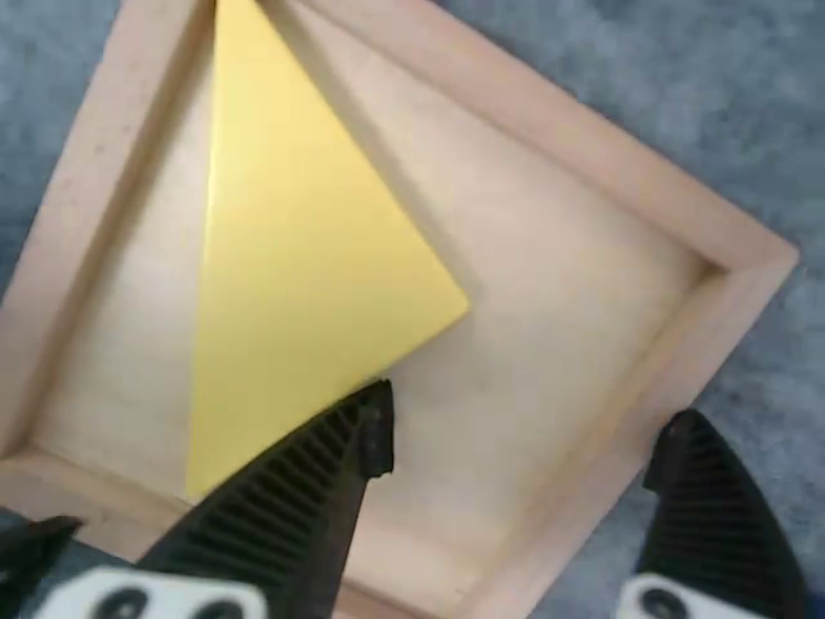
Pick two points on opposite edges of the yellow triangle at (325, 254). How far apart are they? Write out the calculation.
Actual span ≈ 4.1 cm
Edges: (205, 247), (438, 262)
Span in pixels = √((438 - 205)² + (262 - 247)²) = 233 px
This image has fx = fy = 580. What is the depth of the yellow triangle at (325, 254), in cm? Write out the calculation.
Depth = focal length · actual span / span in pixels = 580 · 4.1 / 233 = 10.2 cm
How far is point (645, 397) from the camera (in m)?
0.12
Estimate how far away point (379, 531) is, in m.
0.13
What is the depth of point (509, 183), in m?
0.11
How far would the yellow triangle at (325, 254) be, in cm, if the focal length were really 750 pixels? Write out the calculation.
Depth = focal length · actual span / span in pixels = 750 · 4.1 / 233 = 13.2 cm
